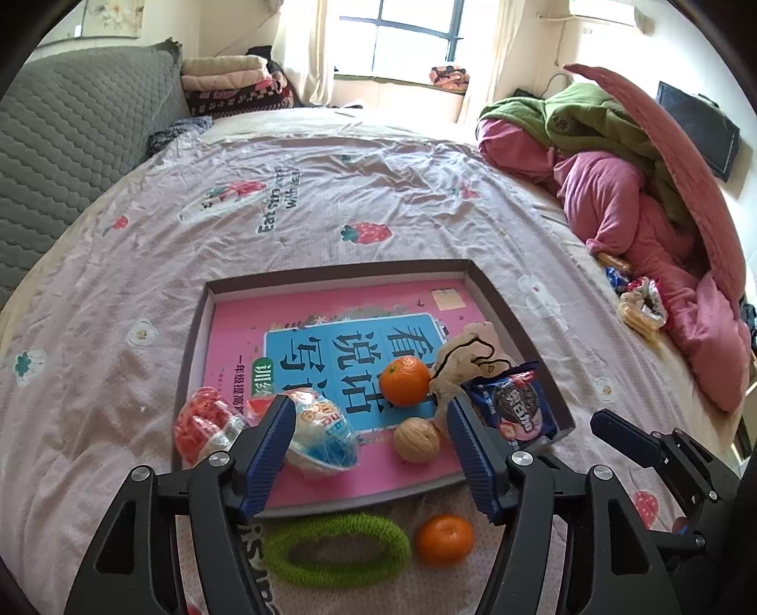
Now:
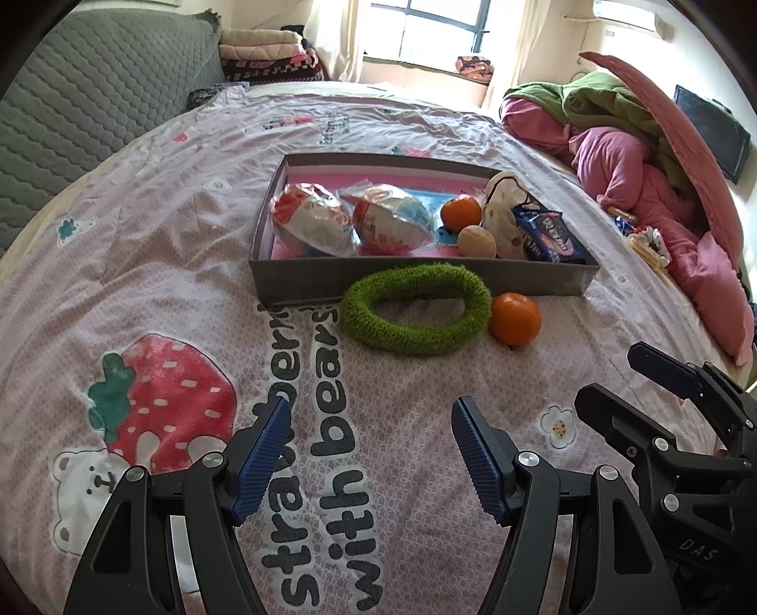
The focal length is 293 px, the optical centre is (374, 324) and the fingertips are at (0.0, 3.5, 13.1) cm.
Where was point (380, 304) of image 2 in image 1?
[298, 547]
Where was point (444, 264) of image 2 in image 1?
[361, 517]
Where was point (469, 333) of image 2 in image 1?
[386, 576]
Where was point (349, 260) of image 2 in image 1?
[260, 519]
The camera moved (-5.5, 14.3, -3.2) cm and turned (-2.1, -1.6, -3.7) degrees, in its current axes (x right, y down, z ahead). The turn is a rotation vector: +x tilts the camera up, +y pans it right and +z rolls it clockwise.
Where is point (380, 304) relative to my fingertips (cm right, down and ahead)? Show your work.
Same point in image 1: (298, 547)
Lens distortion: too large to triangulate
Depth by eye ≈ 19.3 cm
Right of the camera = (x - centre x) * depth / focal length = (380 - 374) * 19.3 / 293 = 0.4 cm
Down from the camera = (y - centre y) * depth / focal length = (304 - 324) * 19.3 / 293 = -1.3 cm
Offset = (right, down, depth) - fingertips = (0.4, -1.3, 19.3) - (0.0, 3.5, 13.1) = (0.4, -4.8, 6.2) cm
If I closed now, would that point be between the fingertips? no
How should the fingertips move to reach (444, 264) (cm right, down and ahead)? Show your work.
Same point in image 1: (361, 517)
Lens distortion: too large to triangulate
Depth by eye ≈ 18.1 cm
Right of the camera ≈ 4.5 cm
Down from the camera ≈ -3.9 cm
Offset = (right, down, depth) - fingertips = (4.5, -3.9, 18.1) - (0.0, 3.5, 13.1) = (4.5, -7.4, 5.0) cm
If I closed now, would that point be between the fingertips? no
